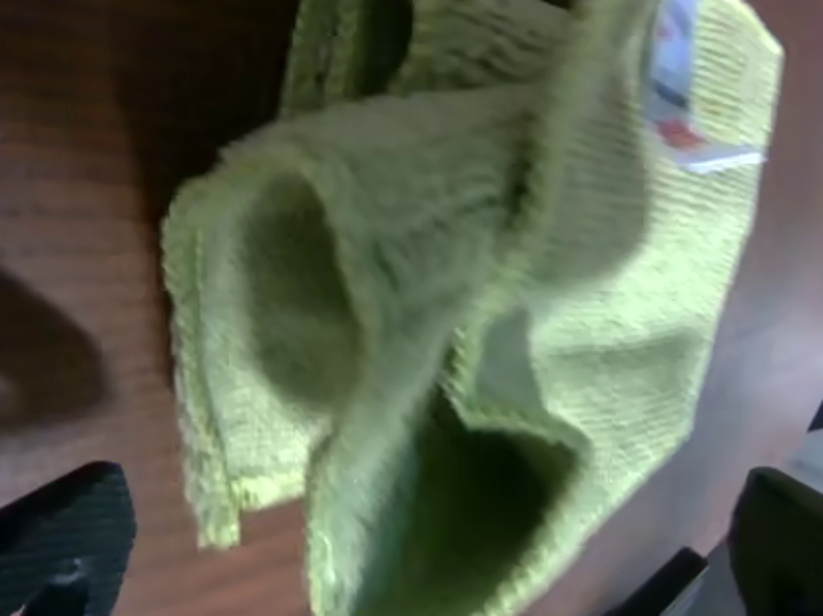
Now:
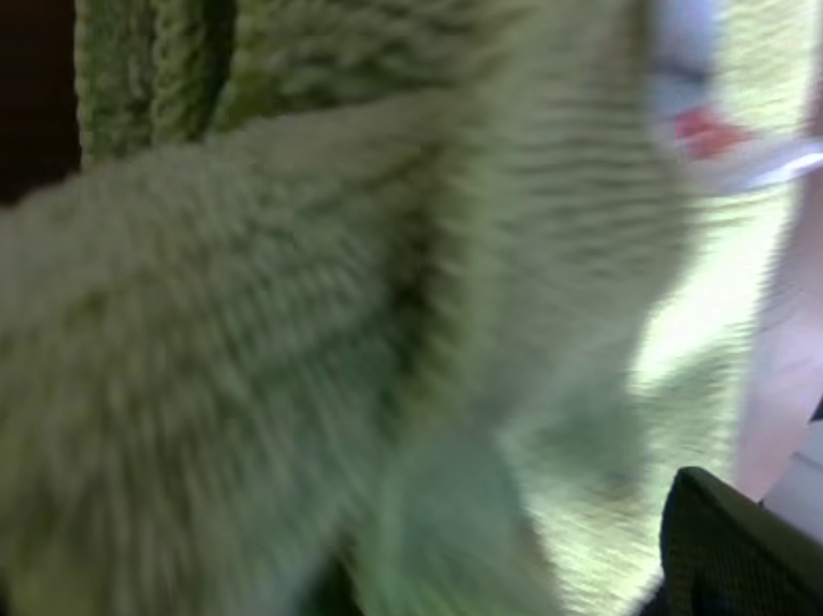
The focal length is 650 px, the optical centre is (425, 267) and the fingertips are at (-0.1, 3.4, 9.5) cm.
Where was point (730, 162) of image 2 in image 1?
[691, 152]
